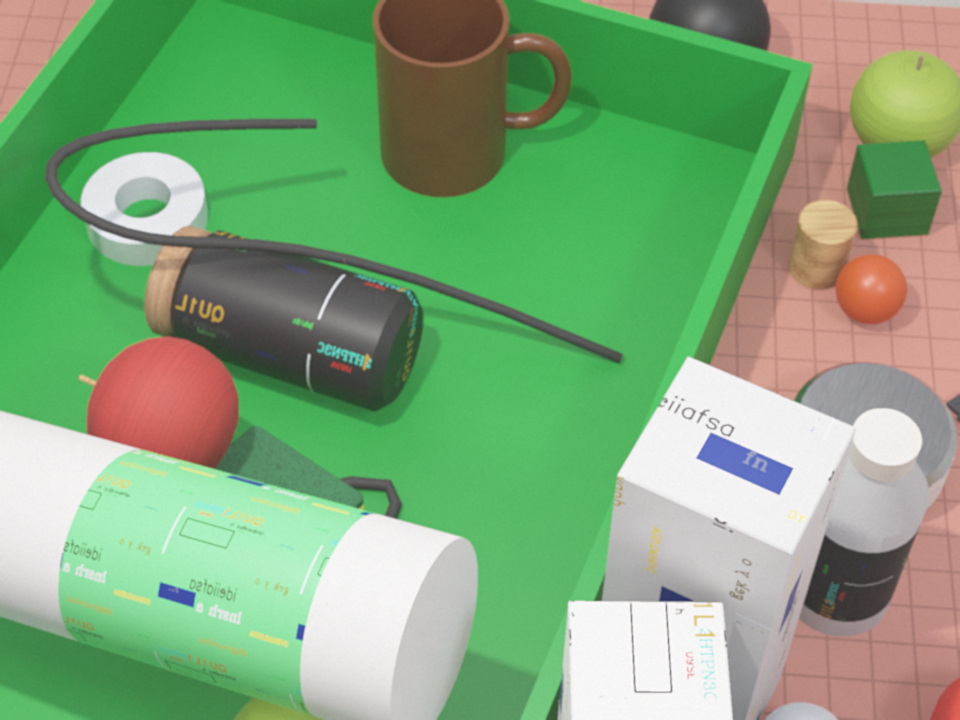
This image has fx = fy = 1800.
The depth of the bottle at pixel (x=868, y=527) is 81 cm.
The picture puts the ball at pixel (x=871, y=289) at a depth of 97 cm.
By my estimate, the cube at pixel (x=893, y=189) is 101 cm from the camera.
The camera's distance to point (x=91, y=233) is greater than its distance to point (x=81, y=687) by 16 cm.
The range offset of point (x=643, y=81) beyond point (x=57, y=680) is 20 cm.
